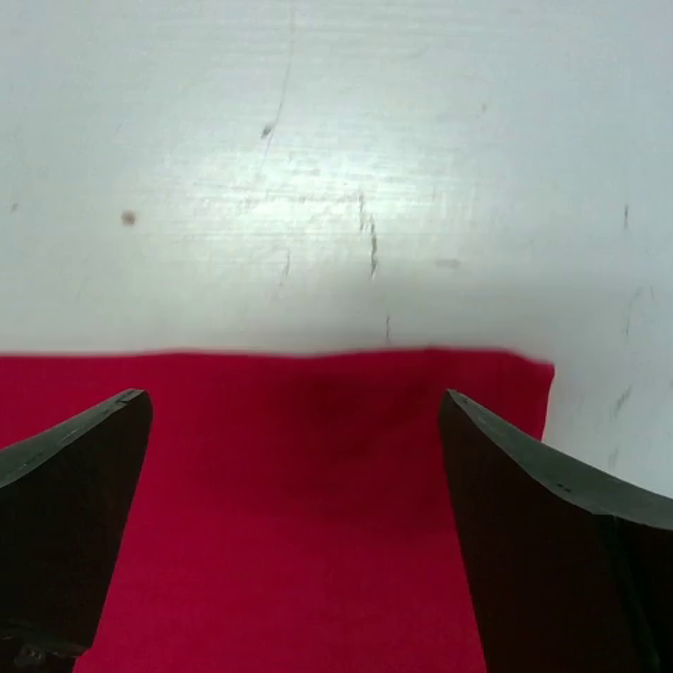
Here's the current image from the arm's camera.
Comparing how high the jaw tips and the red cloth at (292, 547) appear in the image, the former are higher.
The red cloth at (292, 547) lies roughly 13.7 cm from the fingertips.
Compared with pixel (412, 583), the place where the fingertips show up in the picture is higher.
